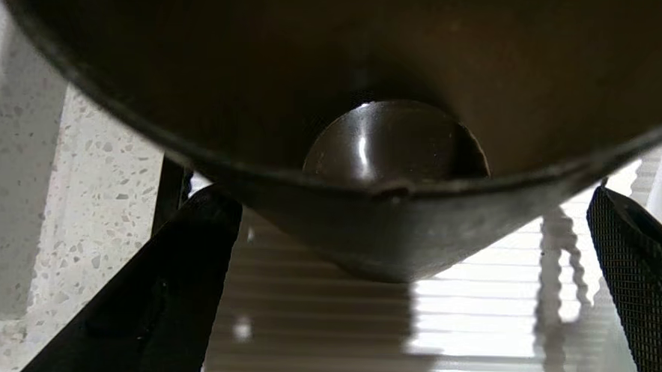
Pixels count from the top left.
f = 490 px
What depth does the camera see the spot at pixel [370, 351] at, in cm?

13.7 cm

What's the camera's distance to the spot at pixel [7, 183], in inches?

8.4 in

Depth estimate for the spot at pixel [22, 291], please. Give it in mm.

219 mm

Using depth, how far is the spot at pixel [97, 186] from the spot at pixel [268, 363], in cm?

14.3 cm

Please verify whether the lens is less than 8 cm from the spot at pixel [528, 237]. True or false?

false

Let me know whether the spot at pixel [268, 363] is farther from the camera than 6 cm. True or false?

true

